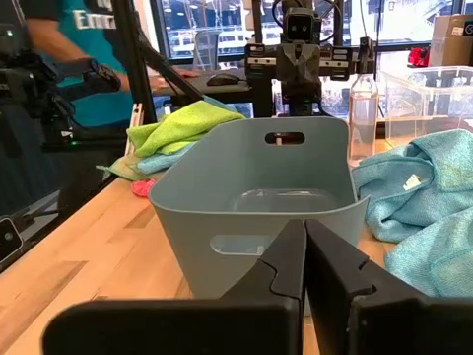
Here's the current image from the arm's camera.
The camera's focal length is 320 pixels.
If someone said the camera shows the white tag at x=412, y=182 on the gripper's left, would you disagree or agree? disagree
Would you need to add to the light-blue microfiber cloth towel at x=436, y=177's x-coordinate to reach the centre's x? no
